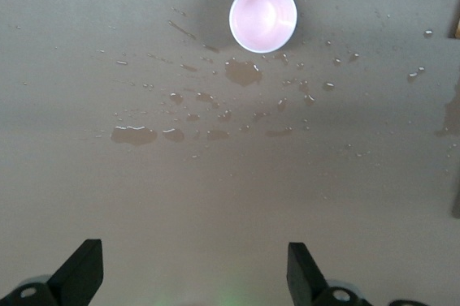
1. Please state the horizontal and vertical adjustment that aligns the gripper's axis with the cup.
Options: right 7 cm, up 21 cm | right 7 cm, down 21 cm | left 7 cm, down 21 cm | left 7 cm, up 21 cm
right 7 cm, up 21 cm
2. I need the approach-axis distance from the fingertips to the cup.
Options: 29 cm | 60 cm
29 cm
